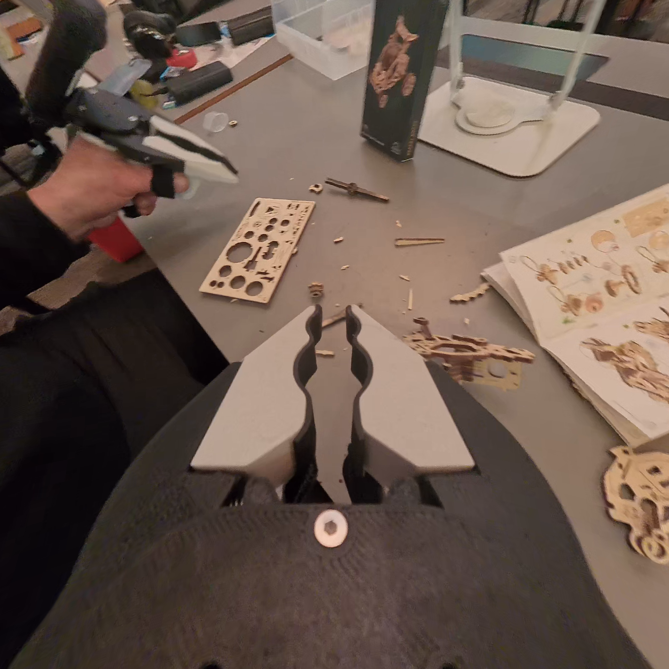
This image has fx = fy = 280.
In terms of depth, which comes first from the camera: the spot at <637, 126> or the spot at <609, 249>? -> the spot at <609, 249>
The spot at <647, 85> is how far from the camera? -> about 14.8 inches
Estimate the real-world distance between the spot at <609, 249> and the spot at <294, 355>. -> about 12.0 inches
